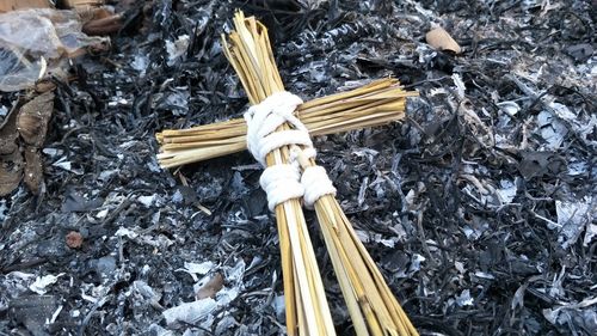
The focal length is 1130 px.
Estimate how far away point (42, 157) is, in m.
0.672
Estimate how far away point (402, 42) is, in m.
0.732
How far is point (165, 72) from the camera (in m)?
0.727
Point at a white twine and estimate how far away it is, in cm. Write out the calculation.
Position in the image: (272, 140)
Edge pixels: (265, 99), (308, 206)
Span in pixels = √((308 − 265)² + (206 − 99)²) = 115 px
Physical span ≈ 6.1 cm
Depth = focal length × physical span ÷ span in pixels = 1130 × 6.1 ÷ 115 = 59.9 cm
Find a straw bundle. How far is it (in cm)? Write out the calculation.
Position in the image: (328, 211)
Edge pixels: (240, 12), (379, 333)
Span in pixels = √((379 − 240)² + (333 − 12)²) = 350 px
Physical span ≈ 17.2 cm
Depth = focal length × physical span ÷ span in pixels = 1130 × 17.2 ÷ 350 = 55.5 cm
